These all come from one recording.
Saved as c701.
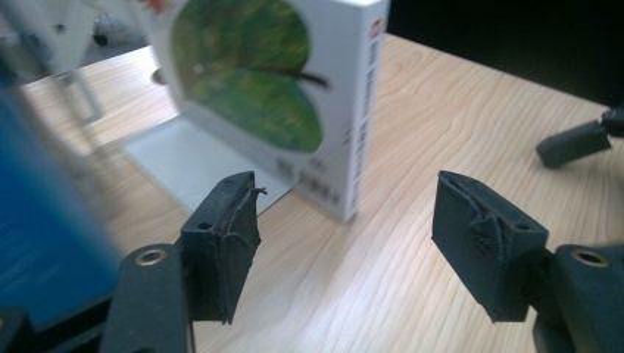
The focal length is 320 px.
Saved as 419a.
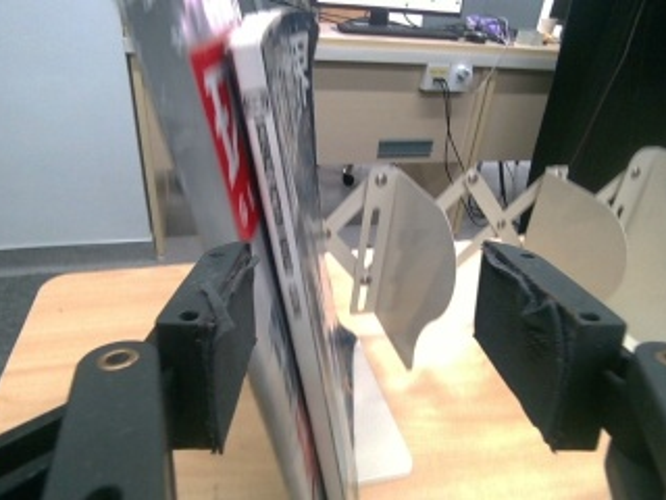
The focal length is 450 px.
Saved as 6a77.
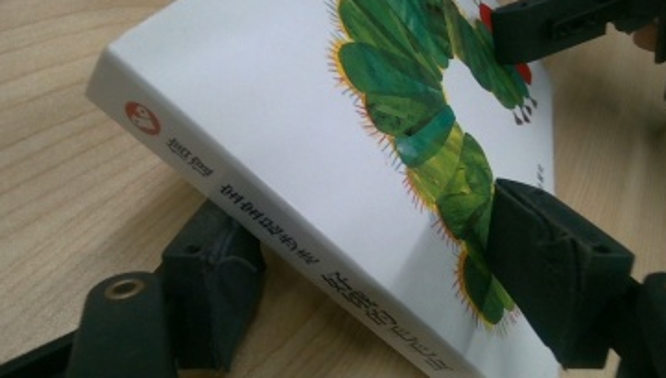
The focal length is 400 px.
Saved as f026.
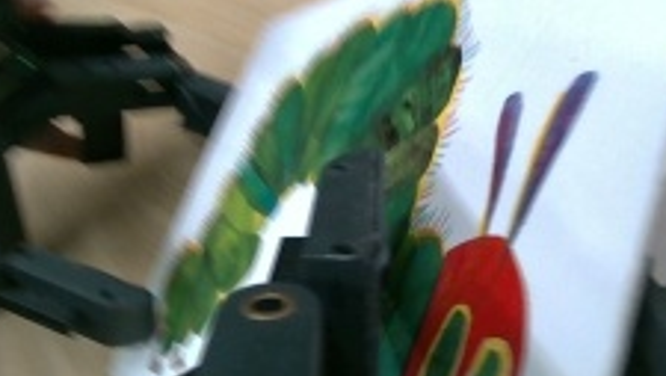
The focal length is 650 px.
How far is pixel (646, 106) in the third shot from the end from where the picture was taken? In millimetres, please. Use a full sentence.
The distance between the camera and pixel (646, 106) in the third shot from the end comes out to 1412 millimetres.

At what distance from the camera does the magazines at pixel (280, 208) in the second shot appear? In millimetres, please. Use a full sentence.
The distance between the lens and the magazines at pixel (280, 208) in the second shot is 119 millimetres.

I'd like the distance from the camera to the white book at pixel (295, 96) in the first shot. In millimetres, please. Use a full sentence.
The distance between the camera and the white book at pixel (295, 96) in the first shot comes out to 170 millimetres.

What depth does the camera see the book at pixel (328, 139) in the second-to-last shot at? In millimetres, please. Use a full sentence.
Measured from the camera, the book at pixel (328, 139) in the second-to-last shot is 75 millimetres away.

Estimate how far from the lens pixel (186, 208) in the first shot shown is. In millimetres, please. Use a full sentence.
Pixel (186, 208) in the first shot shown is at a depth of 207 millimetres.

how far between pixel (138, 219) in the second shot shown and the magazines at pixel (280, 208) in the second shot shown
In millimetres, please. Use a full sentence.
Between pixel (138, 219) in the second shot shown and the magazines at pixel (280, 208) in the second shot shown, the distance is 1556 millimetres.

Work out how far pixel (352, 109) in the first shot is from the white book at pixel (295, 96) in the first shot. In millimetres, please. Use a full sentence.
The distance separating pixel (352, 109) in the first shot and the white book at pixel (295, 96) in the first shot is roughly 36 millimetres.

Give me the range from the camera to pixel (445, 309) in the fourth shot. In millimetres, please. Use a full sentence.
The camera sees pixel (445, 309) in the fourth shot at a depth of 112 millimetres.

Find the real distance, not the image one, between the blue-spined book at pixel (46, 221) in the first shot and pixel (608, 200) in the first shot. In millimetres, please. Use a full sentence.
Measured in 3D, the distance from the blue-spined book at pixel (46, 221) in the first shot to pixel (608, 200) in the first shot is 310 millimetres.

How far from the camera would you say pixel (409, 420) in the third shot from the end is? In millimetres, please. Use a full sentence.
The image puts pixel (409, 420) in the third shot from the end at a depth of 333 millimetres.

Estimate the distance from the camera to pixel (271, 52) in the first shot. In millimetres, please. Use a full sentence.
Seen from the camera, pixel (271, 52) in the first shot lies at a depth of 163 millimetres.

